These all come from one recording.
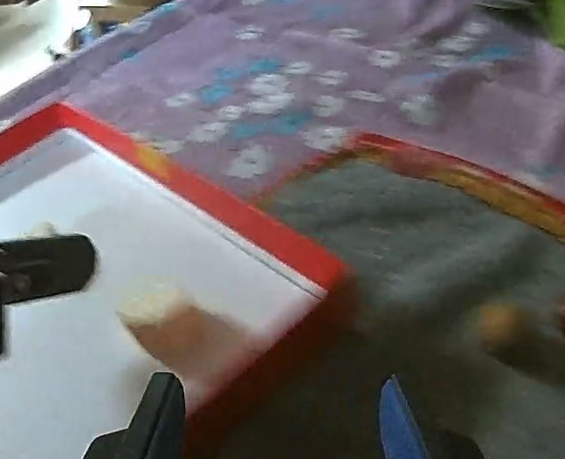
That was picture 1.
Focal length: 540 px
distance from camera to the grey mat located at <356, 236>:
24.0 centimetres
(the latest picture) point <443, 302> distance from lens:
20.6 centimetres
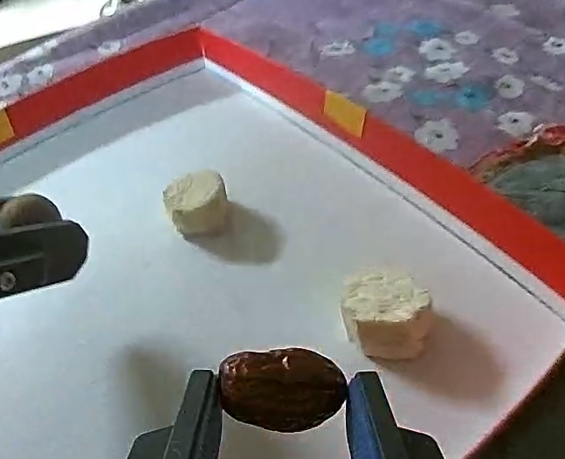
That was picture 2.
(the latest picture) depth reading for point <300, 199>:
21.9 centimetres
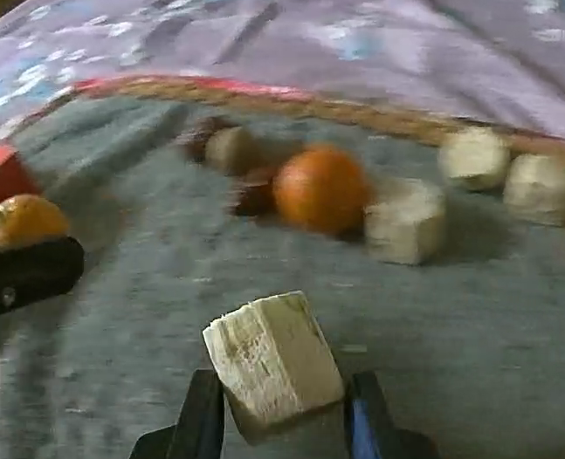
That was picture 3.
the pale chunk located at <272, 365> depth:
10.9 centimetres
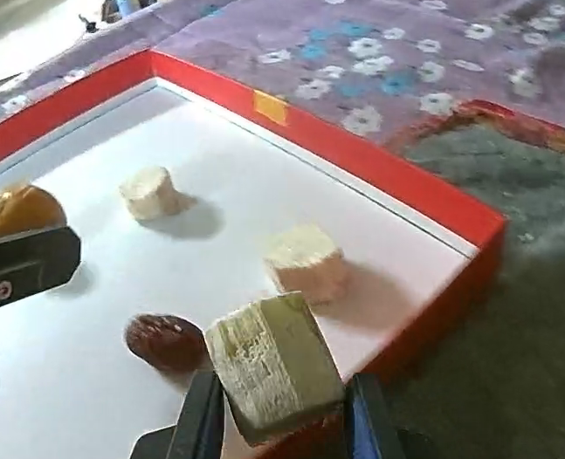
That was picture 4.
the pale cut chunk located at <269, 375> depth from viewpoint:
10.9 centimetres
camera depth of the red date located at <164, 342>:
17.4 centimetres
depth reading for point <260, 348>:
11.2 centimetres
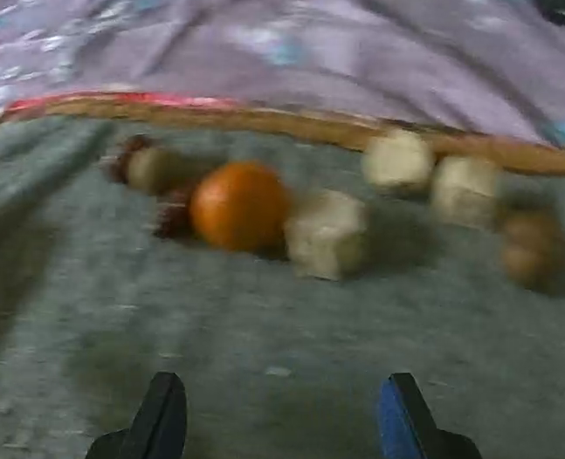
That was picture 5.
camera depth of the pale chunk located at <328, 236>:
18.4 centimetres
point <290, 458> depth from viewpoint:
15.2 centimetres
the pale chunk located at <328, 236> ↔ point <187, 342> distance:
6.3 centimetres
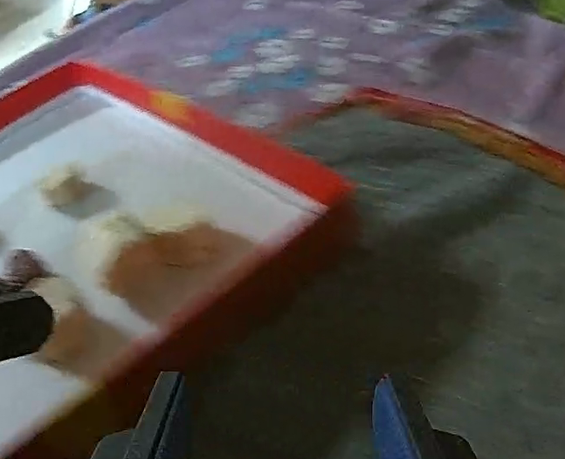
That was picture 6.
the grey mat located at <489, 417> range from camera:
17.0 centimetres
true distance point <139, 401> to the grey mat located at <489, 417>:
12.2 centimetres
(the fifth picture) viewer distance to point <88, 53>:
37.2 centimetres
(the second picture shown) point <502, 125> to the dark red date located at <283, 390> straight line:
20.1 centimetres
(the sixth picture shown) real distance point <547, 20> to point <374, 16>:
13.9 centimetres
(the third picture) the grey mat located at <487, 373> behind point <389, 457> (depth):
7.4 centimetres
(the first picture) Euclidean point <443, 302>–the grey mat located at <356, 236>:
5.2 centimetres
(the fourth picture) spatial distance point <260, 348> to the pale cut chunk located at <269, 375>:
0.6 centimetres
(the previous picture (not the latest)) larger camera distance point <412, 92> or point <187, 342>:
point <412, 92>
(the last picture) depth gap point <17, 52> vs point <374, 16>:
196.1 centimetres
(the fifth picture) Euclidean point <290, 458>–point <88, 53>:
33.3 centimetres
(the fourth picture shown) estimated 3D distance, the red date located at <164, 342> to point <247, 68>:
22.7 centimetres
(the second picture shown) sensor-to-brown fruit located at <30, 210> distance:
15.2 centimetres
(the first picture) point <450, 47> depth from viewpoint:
36.6 centimetres
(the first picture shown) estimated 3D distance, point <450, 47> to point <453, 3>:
8.8 centimetres
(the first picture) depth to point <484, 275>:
21.1 centimetres
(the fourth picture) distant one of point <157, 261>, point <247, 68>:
point <247, 68>
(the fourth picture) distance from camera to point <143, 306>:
20.5 centimetres
